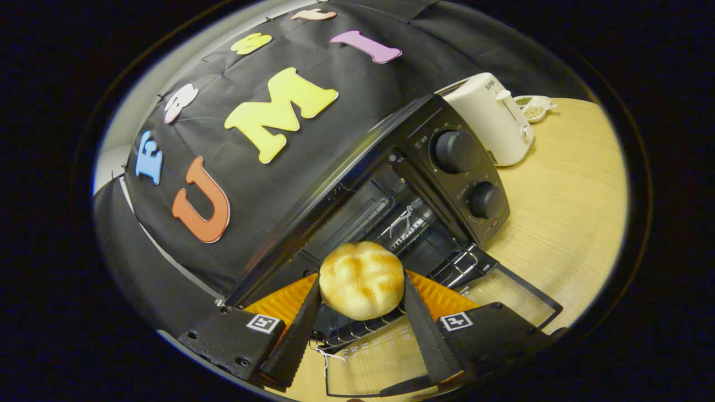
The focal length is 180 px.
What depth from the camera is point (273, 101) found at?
453mm

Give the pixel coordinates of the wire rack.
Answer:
(391, 223)

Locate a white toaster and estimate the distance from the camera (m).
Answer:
(491, 117), 0.161 m

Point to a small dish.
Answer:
(533, 111)

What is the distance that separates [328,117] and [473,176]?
1.614 feet

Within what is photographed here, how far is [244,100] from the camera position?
1.427 feet

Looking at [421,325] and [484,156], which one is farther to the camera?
[484,156]

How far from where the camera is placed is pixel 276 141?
47.3 cm

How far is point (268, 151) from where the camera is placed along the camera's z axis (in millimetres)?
473

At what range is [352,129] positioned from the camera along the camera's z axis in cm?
49.2

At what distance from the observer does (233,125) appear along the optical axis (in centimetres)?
44.3

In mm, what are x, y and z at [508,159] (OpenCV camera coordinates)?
(222, -77, 195)

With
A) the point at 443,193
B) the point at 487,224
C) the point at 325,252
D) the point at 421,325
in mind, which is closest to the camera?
the point at 421,325

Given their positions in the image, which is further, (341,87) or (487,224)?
(341,87)

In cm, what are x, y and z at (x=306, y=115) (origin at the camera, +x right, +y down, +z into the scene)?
(-17.4, -31.5, 47.3)

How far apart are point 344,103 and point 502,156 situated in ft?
1.573

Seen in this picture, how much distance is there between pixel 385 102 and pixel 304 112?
263mm

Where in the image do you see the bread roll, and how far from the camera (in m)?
(361, 279), 0.116 m

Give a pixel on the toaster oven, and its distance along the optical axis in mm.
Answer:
[447,167], 113 mm

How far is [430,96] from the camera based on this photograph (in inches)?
4.00

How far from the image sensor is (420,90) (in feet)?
1.655

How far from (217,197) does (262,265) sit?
0.549m
